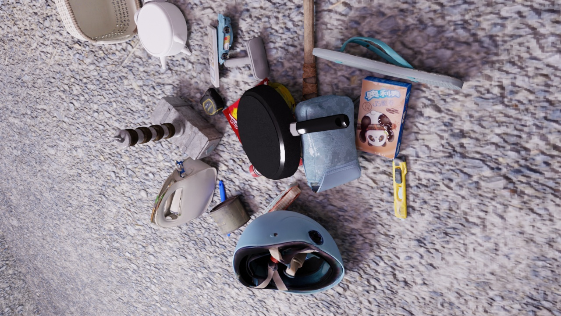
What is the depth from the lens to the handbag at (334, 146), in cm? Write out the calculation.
Edges: (322, 96), (336, 187)
Physical span parallel to the image plane ≈ 18.6 cm
Span in the image = √((336 - 322)² + (187 - 96)²) = 92 px
Focal length ≈ 400 px
Depth = focal length × physical span / span in the image = 400 × 18.6 / 92 = 80.9 cm
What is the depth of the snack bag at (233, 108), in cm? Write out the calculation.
Edges: (229, 124), (288, 90)
Physical span parallel to the image plane ≈ 16.2 cm
Span in the image = √((288 - 229)² + (124 - 90)²) = 68 px
Depth = focal length × physical span / span in the image = 400 × 16.2 / 68 = 95.3 cm
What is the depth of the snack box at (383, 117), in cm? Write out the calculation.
Edges: (387, 79), (373, 153)
Physical span parallel to the image plane ≈ 14.9 cm
Span in the image = √((387 - 373)² + (153 - 79)²) = 75 px
Depth = focal length × physical span / span in the image = 400 × 14.9 / 75 = 79.5 cm
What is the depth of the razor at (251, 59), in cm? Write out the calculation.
Edges: (223, 63), (268, 63)
Physical span parallel to the image plane ≈ 10.1 cm
Span in the image = 268 - 223 = 45 px
Depth = focal length × physical span / span in the image = 400 × 10.1 / 45 = 89.8 cm
